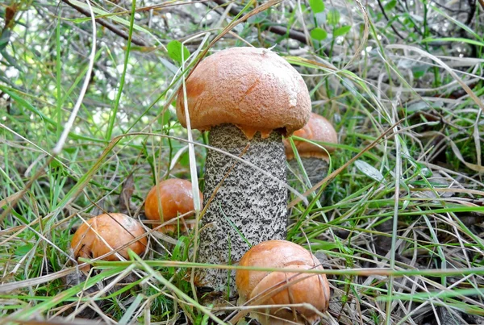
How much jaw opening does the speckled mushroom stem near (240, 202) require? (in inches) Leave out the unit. 1.9
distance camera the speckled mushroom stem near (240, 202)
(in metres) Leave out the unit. 0.339
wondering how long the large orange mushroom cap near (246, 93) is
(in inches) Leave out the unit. 2.8
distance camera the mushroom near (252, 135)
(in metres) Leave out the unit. 0.332
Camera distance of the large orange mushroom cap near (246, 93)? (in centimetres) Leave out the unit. 31.4
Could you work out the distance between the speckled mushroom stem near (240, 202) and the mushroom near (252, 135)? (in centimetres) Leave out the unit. 4.0
